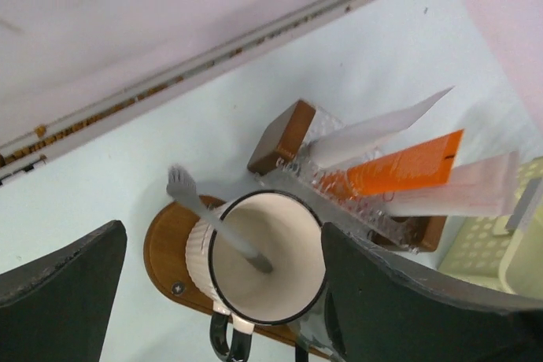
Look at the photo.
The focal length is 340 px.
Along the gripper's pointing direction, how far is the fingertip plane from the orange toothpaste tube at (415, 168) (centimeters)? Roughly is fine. 10
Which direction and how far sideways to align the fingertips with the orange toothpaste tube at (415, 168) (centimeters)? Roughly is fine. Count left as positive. -15
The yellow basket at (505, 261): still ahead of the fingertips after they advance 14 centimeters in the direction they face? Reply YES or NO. NO
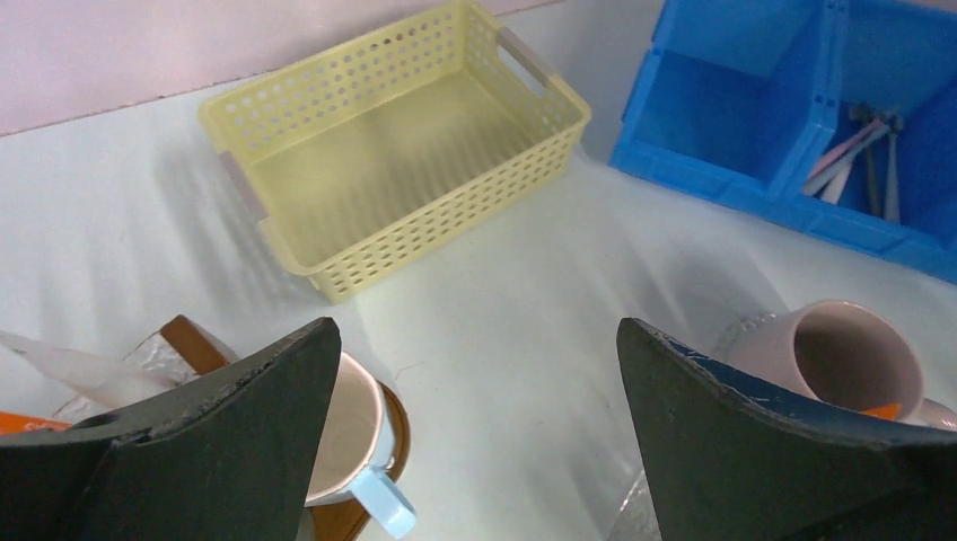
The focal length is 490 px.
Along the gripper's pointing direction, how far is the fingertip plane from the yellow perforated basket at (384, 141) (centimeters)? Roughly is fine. 36
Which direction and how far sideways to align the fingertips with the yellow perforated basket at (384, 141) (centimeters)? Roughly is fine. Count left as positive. 10
